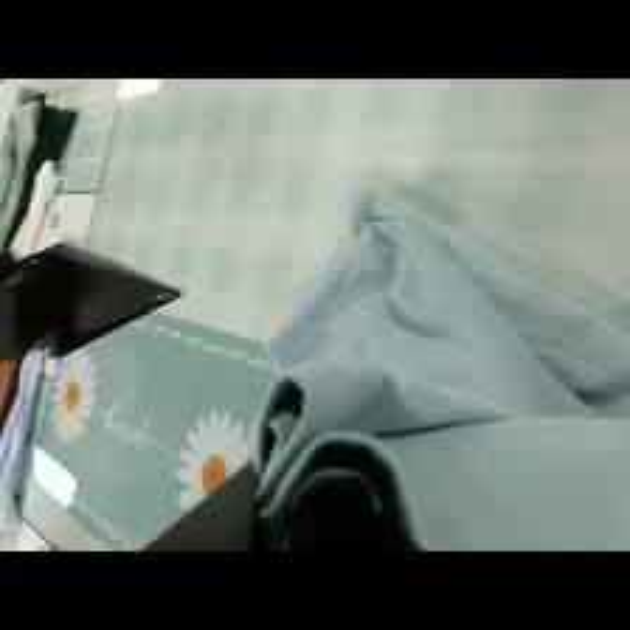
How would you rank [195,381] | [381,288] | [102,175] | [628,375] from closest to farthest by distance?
[628,375] < [381,288] < [195,381] < [102,175]

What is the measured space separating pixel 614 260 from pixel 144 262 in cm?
51.7

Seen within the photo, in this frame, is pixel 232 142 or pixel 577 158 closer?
pixel 577 158

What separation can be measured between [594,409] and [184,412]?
391 mm

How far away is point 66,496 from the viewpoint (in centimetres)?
80.0

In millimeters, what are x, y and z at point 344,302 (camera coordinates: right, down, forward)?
(56, -37, 505)

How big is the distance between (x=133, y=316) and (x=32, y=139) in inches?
17.47

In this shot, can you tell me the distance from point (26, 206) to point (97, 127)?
0.719 ft

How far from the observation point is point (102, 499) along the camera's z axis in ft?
2.413

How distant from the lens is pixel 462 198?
44.8 centimetres

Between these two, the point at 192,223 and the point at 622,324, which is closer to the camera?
the point at 622,324

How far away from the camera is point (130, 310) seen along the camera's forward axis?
75.6 centimetres

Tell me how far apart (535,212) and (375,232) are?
12.4 cm

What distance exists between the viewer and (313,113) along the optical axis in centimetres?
57.6

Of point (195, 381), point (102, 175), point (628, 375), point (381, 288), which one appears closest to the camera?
point (628, 375)

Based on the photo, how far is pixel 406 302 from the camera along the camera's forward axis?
17.65 inches

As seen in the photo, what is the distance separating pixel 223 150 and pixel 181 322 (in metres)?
0.184

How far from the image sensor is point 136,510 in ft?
2.236

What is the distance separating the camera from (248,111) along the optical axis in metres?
0.648

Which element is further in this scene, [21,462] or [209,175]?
[21,462]

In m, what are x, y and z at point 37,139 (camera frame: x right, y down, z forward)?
(-0.366, -0.328, 1.004)

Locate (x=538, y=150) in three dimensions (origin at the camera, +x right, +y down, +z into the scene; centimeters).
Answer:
(16.9, -12.8, 41.3)

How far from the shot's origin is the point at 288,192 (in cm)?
58.3
